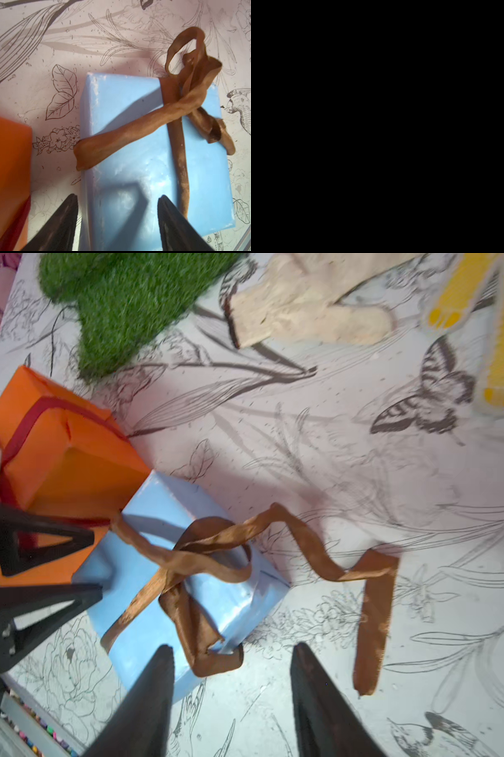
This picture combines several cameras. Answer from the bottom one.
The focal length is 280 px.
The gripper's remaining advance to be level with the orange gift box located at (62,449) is 0.175 m.
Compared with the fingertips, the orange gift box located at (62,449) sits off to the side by 0.148 m left.
